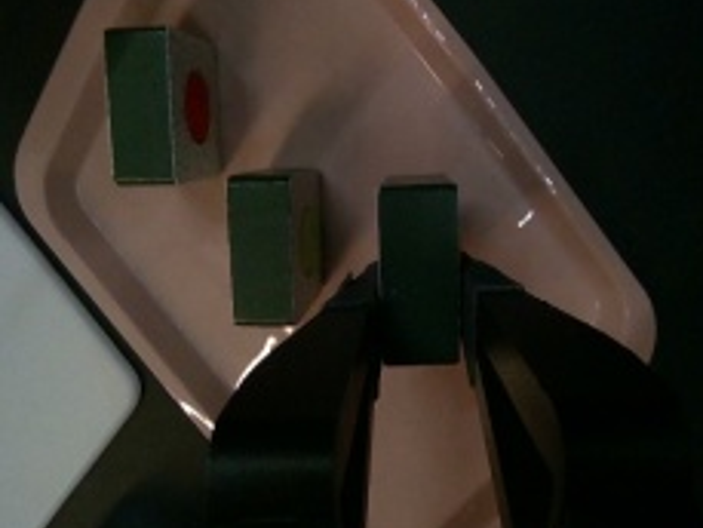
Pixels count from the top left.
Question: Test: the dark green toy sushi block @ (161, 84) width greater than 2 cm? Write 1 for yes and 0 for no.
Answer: 1

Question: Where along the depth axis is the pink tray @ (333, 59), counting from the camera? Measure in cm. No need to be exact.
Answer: Depth: 17 cm.

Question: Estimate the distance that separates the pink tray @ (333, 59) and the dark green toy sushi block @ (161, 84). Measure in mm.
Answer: roughly 57 mm

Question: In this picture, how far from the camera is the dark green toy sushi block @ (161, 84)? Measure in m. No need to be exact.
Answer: Somewhere near 0.14 m.

